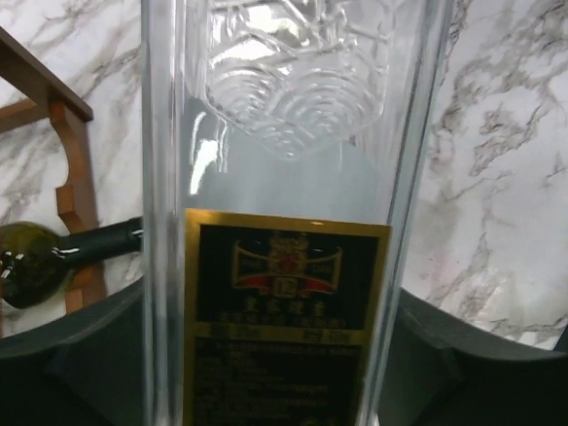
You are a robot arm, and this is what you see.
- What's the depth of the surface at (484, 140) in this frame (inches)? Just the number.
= 13
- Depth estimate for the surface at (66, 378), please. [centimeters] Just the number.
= 7
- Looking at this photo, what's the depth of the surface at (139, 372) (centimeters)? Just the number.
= 11
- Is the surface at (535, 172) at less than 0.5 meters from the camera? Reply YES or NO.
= YES
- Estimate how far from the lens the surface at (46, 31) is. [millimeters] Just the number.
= 456
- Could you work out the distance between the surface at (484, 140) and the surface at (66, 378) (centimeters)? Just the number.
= 35
